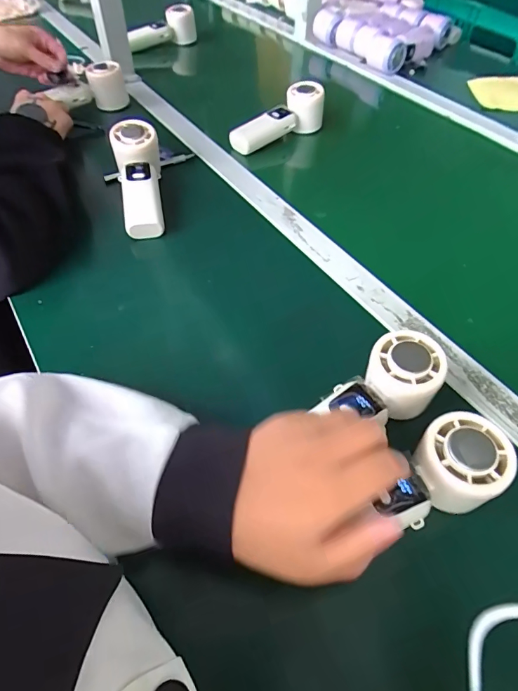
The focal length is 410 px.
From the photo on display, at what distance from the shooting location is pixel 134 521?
240 mm

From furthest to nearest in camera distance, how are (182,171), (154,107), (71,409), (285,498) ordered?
1. (154,107)
2. (182,171)
3. (71,409)
4. (285,498)

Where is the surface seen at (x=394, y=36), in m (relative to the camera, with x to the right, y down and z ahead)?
(0.273, -0.622, 0.819)

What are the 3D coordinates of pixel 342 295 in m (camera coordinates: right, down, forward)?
(0.118, -0.070, 0.577)

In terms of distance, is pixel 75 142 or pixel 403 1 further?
pixel 403 1

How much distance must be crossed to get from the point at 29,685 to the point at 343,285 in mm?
388

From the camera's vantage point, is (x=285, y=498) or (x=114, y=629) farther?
(x=285, y=498)

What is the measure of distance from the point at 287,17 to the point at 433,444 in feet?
3.656

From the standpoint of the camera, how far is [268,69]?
1.124 metres

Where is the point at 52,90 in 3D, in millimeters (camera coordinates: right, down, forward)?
(-325, -401, 641)

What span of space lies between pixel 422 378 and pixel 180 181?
16.53 inches

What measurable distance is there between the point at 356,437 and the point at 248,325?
380mm

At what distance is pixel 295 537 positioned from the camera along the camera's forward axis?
0.220 metres

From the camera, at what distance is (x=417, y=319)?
15.86 inches

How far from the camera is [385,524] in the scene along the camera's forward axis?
230 millimetres

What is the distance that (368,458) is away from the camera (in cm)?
23.2

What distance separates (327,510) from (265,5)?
130.5 cm

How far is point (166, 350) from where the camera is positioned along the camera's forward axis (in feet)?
1.948

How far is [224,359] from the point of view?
2.021ft

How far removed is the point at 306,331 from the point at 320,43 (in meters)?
0.733

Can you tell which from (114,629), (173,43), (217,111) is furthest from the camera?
(217,111)

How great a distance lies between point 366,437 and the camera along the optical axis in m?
0.236

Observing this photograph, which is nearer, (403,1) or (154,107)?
(154,107)
